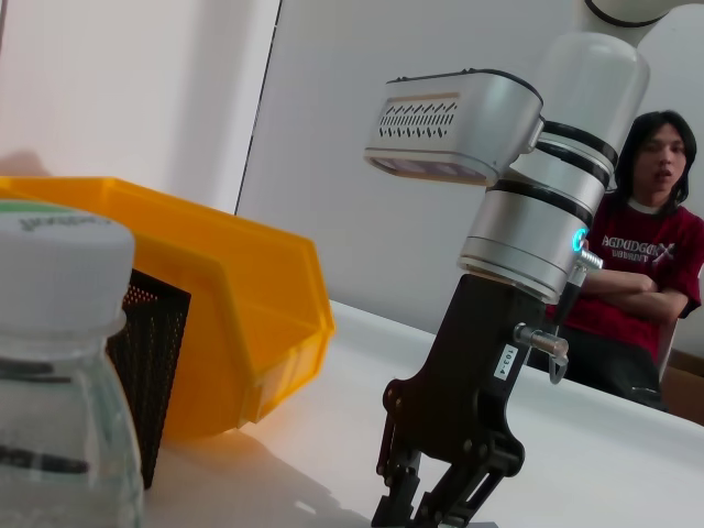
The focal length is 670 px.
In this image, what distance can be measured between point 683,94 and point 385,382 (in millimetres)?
2054

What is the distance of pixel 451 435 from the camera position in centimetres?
32.6

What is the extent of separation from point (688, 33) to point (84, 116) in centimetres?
219.0

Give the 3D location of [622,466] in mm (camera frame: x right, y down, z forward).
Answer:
(223, 161, 543)

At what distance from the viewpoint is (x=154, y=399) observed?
1.102ft

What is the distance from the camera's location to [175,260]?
0.376 m

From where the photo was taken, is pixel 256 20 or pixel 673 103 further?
pixel 673 103

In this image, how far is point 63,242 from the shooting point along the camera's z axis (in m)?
0.124

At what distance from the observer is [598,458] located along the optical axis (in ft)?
1.801

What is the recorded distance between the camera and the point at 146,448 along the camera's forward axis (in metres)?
0.344

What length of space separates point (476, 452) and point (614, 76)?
0.641 ft

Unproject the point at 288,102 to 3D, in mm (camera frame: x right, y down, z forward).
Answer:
(-67, -200, 814)

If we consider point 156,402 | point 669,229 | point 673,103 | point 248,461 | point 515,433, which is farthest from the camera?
point 673,103

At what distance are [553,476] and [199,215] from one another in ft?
1.073

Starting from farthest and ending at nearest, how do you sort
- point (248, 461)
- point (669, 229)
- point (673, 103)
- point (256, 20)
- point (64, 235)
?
point (673, 103) > point (669, 229) > point (256, 20) > point (248, 461) > point (64, 235)

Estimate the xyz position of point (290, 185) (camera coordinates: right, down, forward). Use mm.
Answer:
(-66, -102, 831)

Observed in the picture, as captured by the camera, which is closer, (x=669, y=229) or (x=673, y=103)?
(x=669, y=229)

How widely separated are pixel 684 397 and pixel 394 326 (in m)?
1.755

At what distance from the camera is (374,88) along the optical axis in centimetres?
78.7

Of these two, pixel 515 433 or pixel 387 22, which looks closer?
pixel 515 433

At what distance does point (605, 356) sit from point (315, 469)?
5.217 feet

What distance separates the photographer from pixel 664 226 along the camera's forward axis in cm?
189.3

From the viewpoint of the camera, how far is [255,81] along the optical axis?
2.610ft
